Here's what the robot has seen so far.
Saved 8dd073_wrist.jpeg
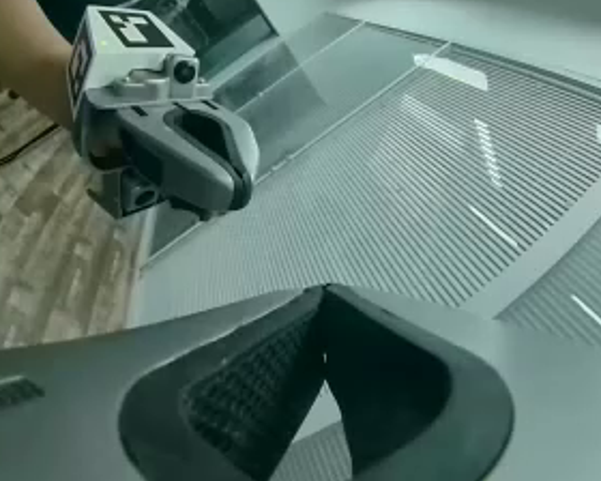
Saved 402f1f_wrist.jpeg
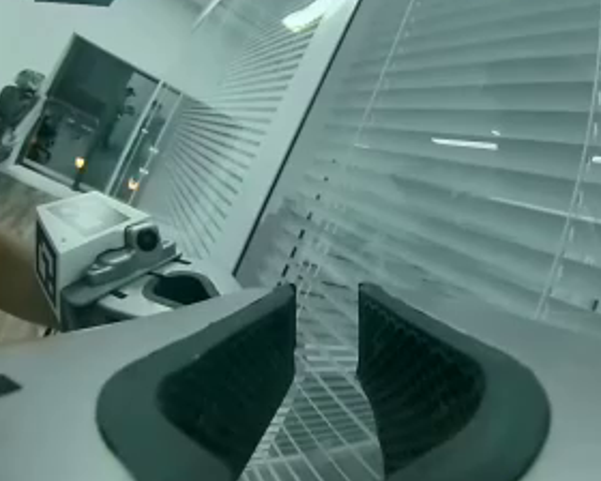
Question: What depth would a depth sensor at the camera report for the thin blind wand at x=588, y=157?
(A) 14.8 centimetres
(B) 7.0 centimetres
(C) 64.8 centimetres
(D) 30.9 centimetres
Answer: (A) 14.8 centimetres

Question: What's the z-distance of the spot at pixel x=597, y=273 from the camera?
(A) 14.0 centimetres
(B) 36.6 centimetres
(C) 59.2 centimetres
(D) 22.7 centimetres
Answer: (A) 14.0 centimetres

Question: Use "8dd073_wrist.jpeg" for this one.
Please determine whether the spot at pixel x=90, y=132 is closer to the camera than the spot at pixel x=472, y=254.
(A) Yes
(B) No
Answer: (A) Yes

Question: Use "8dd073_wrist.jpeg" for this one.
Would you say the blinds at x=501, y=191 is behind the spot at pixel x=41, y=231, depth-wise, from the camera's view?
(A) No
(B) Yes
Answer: (A) No

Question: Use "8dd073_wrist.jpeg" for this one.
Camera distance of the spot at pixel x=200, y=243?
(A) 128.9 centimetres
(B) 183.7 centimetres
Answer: (B) 183.7 centimetres

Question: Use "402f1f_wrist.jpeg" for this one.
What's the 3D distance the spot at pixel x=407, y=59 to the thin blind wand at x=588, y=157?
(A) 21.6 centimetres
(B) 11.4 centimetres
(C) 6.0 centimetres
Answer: (A) 21.6 centimetres

